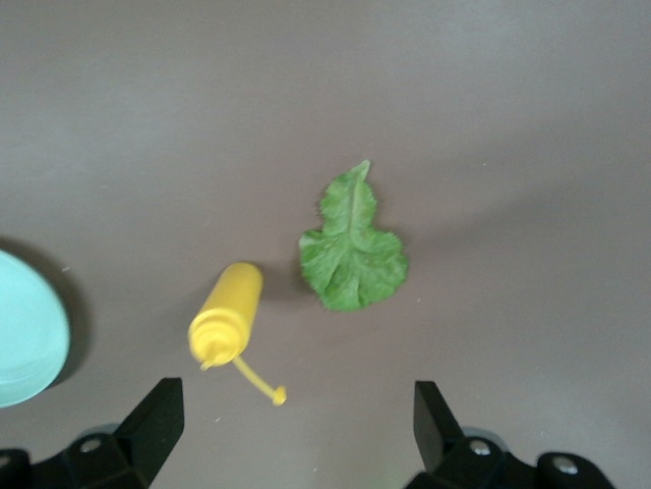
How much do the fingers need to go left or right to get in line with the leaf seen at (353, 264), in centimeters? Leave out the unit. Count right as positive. 4.2
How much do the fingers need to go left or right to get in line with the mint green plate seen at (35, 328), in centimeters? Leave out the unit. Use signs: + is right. -32.1
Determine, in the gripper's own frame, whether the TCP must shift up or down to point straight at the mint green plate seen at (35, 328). down
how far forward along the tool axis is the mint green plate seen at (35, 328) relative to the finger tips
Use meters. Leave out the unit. 0.278
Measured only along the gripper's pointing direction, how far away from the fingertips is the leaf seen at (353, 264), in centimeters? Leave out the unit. 28.5
